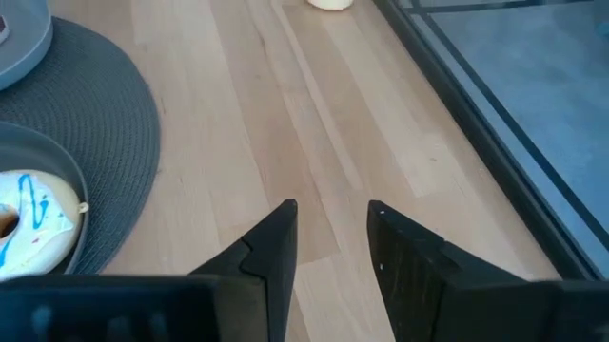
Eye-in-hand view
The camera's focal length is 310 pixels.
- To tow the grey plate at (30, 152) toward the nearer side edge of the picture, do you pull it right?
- No.
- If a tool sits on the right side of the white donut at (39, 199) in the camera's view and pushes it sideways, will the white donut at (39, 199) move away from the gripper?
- Yes.
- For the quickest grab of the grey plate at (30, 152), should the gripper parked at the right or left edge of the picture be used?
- Left.
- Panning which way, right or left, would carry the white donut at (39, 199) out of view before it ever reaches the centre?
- Right.
